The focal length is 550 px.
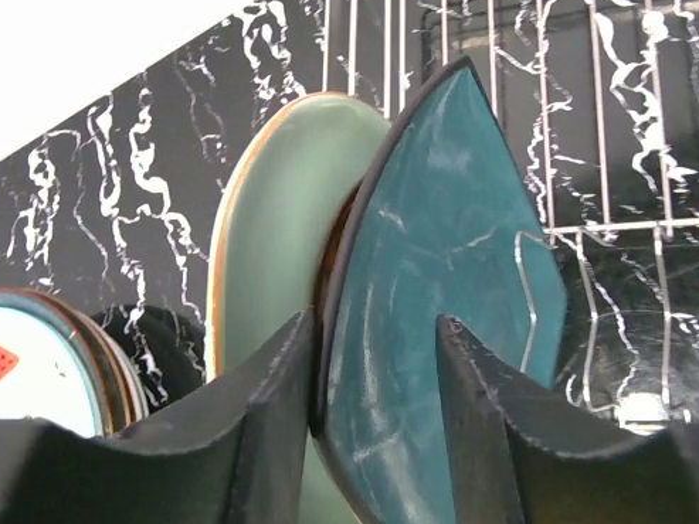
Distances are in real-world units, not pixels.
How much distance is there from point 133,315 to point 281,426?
0.377 m

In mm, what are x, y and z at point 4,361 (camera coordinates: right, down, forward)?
(-240, 70, 400)

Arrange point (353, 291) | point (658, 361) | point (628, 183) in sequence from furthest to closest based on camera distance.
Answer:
point (628, 183) → point (658, 361) → point (353, 291)

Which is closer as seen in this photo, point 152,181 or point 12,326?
point 12,326

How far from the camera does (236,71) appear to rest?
1.449ft

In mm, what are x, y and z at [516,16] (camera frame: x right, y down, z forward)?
(112, -165, 360)

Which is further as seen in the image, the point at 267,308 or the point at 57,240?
the point at 57,240

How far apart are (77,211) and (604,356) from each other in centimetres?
42.4

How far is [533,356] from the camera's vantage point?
264mm

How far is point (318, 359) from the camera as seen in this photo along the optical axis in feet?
0.459

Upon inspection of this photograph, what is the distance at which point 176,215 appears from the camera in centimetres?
43.9

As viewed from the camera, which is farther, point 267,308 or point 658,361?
point 658,361

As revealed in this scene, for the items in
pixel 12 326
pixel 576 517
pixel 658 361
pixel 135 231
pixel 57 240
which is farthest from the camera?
pixel 57 240

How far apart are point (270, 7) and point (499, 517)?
0.445 m

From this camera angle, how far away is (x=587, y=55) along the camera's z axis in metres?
0.337

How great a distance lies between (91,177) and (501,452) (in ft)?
1.586

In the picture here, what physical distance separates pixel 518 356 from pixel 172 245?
11.33 inches

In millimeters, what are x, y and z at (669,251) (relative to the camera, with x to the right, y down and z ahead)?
(182, -6, 301)

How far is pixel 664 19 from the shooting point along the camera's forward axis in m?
0.323

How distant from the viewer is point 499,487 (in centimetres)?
7.1

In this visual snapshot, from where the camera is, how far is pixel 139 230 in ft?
1.478

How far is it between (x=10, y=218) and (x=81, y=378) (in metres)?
0.231

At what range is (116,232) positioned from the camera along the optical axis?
459mm
